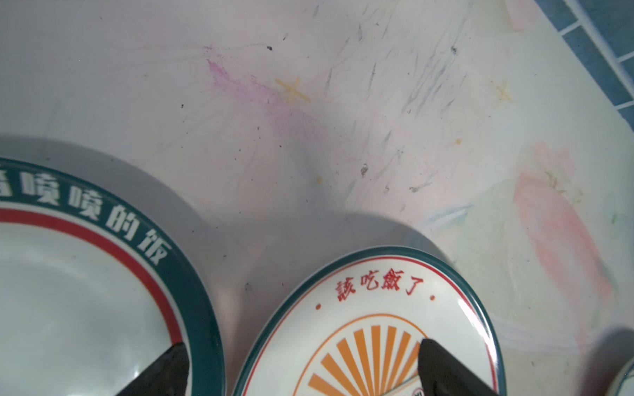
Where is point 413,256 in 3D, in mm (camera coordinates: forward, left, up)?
(146, -58, -34)

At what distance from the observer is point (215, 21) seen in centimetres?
13.6

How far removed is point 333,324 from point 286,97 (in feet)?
0.42

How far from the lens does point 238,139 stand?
131 millimetres

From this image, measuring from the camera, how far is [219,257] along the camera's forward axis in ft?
0.39

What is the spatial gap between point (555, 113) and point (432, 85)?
0.15 meters

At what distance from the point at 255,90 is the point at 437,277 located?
15.6 centimetres

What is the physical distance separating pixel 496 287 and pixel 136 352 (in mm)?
244

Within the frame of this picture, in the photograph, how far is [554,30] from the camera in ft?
0.88

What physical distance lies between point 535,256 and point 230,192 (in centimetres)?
25.8

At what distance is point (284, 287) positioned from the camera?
129mm

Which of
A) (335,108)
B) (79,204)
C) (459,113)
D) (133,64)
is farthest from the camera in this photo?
(459,113)

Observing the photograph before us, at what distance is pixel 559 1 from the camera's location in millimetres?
278

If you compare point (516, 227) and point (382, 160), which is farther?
point (516, 227)

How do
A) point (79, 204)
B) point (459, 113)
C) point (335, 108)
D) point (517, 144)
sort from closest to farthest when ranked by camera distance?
point (79, 204) < point (335, 108) < point (459, 113) < point (517, 144)

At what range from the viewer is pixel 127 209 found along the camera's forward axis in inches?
3.77

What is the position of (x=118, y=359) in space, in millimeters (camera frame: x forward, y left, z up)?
(96, 90, -68)

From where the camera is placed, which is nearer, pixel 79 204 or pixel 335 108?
pixel 79 204

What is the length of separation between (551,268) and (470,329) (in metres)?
0.12

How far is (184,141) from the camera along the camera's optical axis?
0.396 feet

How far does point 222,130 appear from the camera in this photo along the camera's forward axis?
0.13 meters

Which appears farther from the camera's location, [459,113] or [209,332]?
[459,113]

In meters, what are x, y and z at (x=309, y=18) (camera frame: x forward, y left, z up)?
(0.160, 0.006, 0.108)
